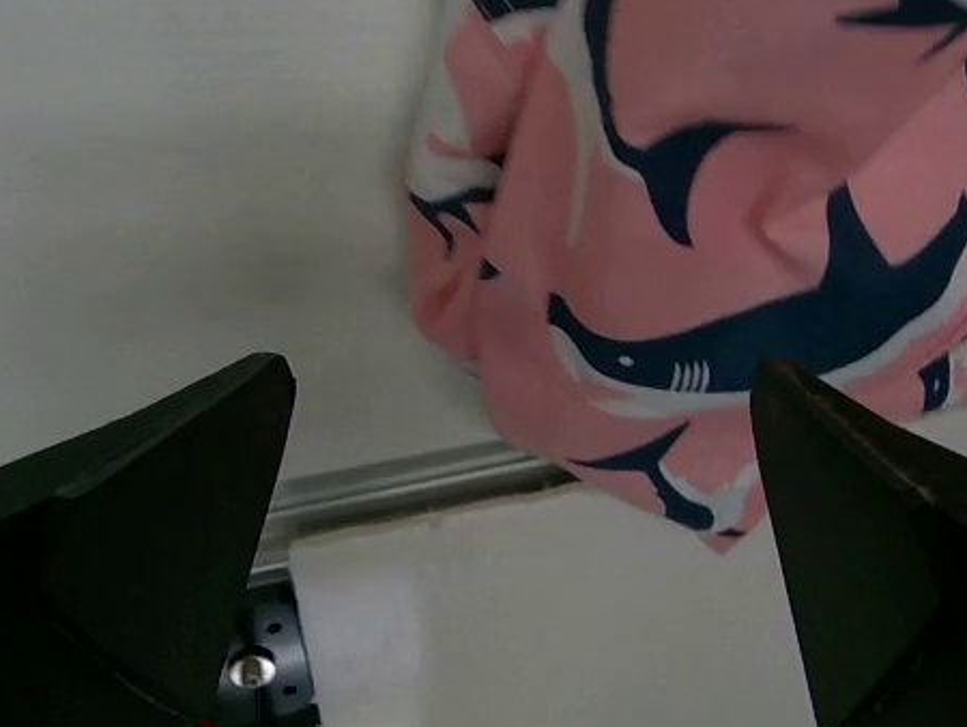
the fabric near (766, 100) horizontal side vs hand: Right.
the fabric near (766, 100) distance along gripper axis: 0.057 m.
